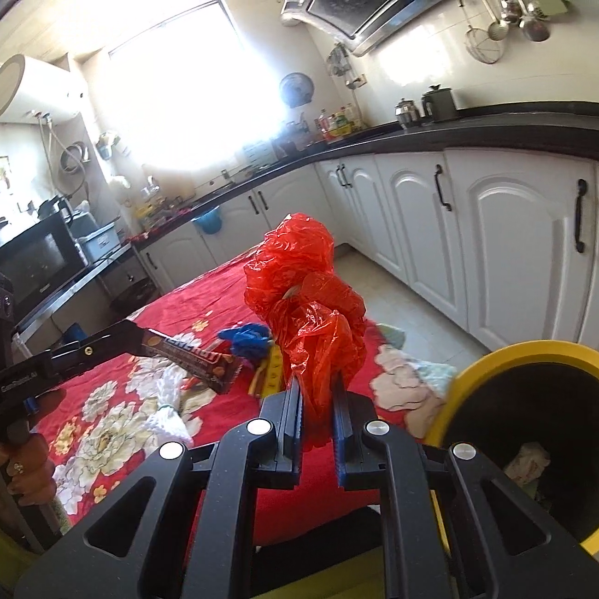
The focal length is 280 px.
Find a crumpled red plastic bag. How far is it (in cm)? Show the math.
Location: (308, 304)
Endpoints: (276, 342), (364, 304)
Size in pixels = sqrt((364 - 276)**2 + (342 - 304)**2) = 96 px
Actual size ~ 4.9 cm
Depth = focal length * actual size / size in pixels = 280 * 4.9 / 96 = 14.3 cm
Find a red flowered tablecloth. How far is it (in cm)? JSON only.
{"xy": [208, 299], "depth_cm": 61.3}
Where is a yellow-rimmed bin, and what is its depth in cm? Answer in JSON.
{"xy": [544, 355], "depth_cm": 25.4}
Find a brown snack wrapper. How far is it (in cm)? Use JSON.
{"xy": [195, 361], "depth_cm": 17.1}
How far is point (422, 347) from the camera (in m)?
1.029
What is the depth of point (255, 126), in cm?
188.8
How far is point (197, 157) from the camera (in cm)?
188.5
